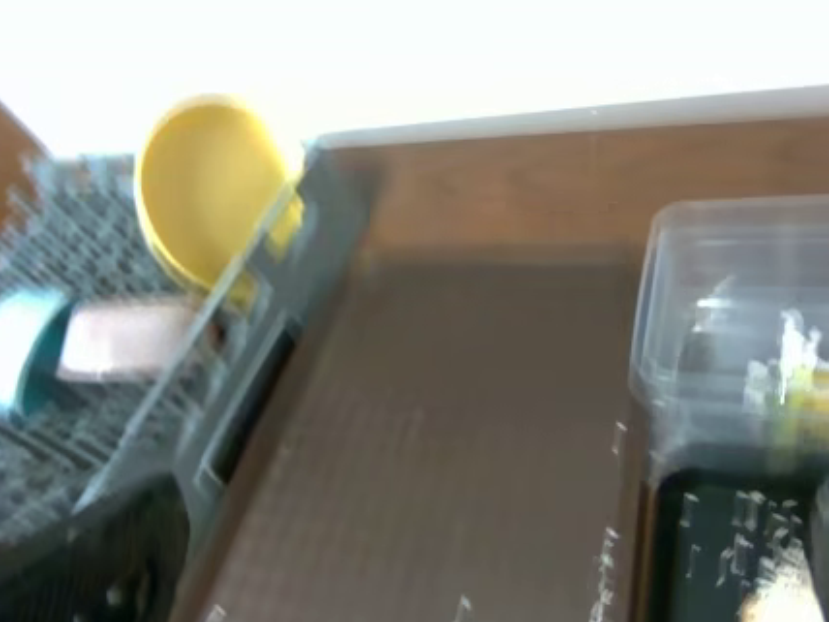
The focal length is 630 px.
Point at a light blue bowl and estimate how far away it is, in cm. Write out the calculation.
Position in the image: (14, 349)
Opposite edges: (0, 413), (26, 290)
Span in pixels = √((26 − 0)² + (413 − 290)²) = 126 px
Real span ≈ 10.5 cm
Depth = focal length × real span / span in pixels = 630 × 10.5 / 126 = 52.5 cm
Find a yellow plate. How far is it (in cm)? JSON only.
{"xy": [215, 167], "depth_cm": 54.5}
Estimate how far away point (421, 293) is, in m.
0.556
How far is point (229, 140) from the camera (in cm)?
55.1
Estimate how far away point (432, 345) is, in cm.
51.6
